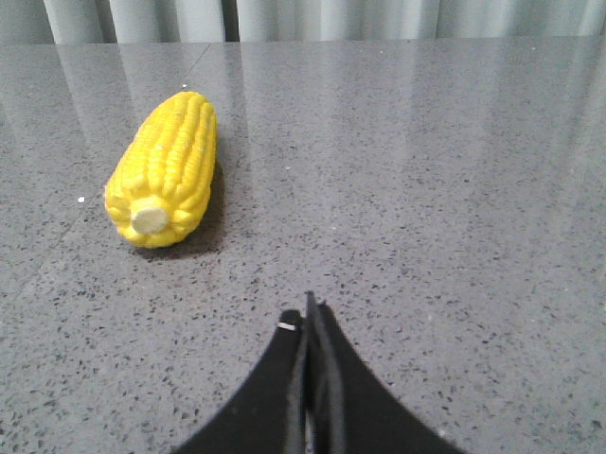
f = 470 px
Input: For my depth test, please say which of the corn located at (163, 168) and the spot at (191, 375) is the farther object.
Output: Looks like the corn located at (163, 168).
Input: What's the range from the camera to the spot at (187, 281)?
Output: It's 22.4 centimetres away.
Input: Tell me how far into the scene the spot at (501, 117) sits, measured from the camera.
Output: 39.6 centimetres.
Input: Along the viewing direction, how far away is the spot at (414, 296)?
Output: 21.2 centimetres or so.
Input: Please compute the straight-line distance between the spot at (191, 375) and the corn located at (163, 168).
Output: Straight line: 9.9 centimetres.
